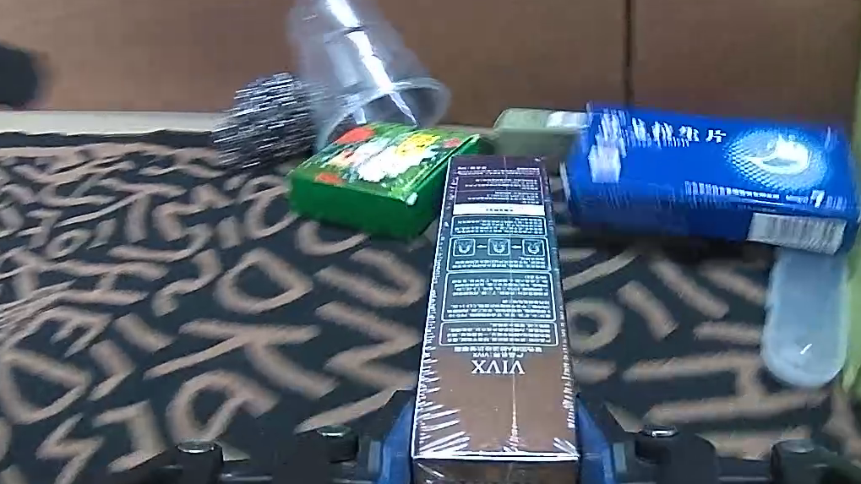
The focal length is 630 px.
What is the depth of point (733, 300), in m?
0.209
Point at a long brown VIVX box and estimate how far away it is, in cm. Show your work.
Pixel: (498, 307)
Endpoints: (424, 330), (566, 330)
Size in pixels = 566 - 424 = 142 px
True size: about 3.3 cm
Depth = focal length * true size / size in pixels = 630 * 3.3 / 142 = 14.6 cm
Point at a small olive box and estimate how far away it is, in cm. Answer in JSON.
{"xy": [530, 130], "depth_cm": 28.3}
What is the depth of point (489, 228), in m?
0.175
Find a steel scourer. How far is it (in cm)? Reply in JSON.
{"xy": [268, 122], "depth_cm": 28.8}
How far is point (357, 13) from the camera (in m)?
0.264
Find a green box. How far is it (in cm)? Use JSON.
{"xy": [382, 176], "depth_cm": 24.9}
